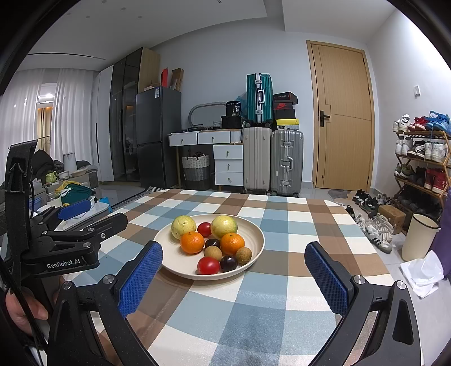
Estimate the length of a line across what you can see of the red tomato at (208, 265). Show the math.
Actual size ≈ 3.2 cm
Endpoints: (197, 265), (220, 265)
Size in pixels = 220 - 197 = 23 px
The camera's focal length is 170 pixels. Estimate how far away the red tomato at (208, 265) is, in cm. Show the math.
Distance from the camera = focal length · actual size / size in pixels = 170 · 3.2 / 23 = 23.7 cm
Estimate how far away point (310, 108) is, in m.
1.93
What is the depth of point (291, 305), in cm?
18.0
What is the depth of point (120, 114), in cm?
221.1
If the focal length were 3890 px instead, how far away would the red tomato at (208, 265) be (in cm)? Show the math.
Distance from the camera = focal length · actual size / size in pixels = 3890 · 3.2 / 23 = 541.2 cm
